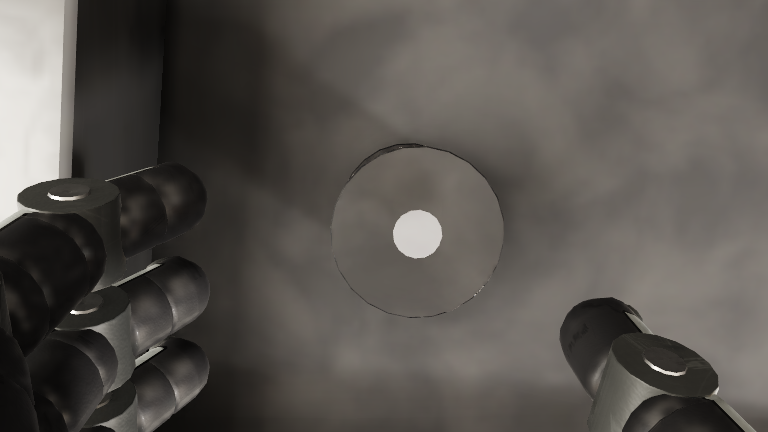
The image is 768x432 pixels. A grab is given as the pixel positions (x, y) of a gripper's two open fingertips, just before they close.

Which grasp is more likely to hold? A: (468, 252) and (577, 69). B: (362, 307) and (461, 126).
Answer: B

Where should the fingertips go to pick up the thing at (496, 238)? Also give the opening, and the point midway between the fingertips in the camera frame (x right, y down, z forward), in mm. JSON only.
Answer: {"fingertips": [[313, 259], [511, 179]], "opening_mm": 75, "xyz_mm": [10, 1, 197]}

